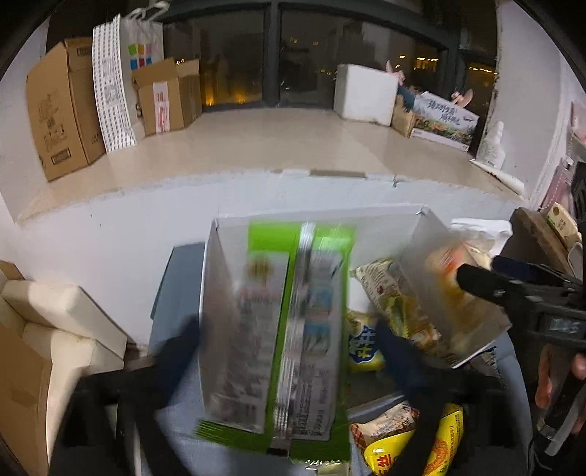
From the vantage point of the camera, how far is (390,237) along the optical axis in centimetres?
29.9

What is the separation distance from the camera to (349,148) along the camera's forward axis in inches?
15.21

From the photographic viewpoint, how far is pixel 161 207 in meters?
0.310

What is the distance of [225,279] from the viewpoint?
0.257 meters

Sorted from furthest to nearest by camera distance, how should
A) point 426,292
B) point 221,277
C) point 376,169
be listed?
point 376,169 > point 426,292 > point 221,277

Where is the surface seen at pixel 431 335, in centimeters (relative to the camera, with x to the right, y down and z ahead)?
(16.2, 9.3, 20.7)

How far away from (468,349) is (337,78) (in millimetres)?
761

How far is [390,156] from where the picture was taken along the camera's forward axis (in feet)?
1.243

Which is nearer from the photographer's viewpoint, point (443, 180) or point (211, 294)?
point (211, 294)

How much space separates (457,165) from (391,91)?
29.3 centimetres

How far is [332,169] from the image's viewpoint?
1.022ft

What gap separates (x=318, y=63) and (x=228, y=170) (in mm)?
635

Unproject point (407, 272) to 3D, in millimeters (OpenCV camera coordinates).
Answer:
(191, 30, 328)

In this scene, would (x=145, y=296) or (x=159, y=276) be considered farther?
(x=145, y=296)

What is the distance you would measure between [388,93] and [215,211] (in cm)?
60.0

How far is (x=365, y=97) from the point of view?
1.684 feet

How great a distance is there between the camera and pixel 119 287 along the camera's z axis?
1.447 feet

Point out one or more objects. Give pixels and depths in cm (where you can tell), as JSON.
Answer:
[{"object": "green packet", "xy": [293, 330]}, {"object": "cream sofa", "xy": [55, 330]}, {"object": "paper bag", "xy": [125, 77]}, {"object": "wide sill", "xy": [256, 147], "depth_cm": 36.7}, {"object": "dark window", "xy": [278, 55]}]
